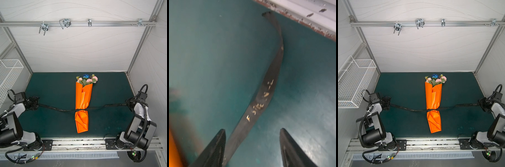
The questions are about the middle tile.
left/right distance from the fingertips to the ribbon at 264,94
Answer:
Around 2.7 cm to the right.
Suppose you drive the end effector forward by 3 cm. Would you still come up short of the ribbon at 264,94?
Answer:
Yes.
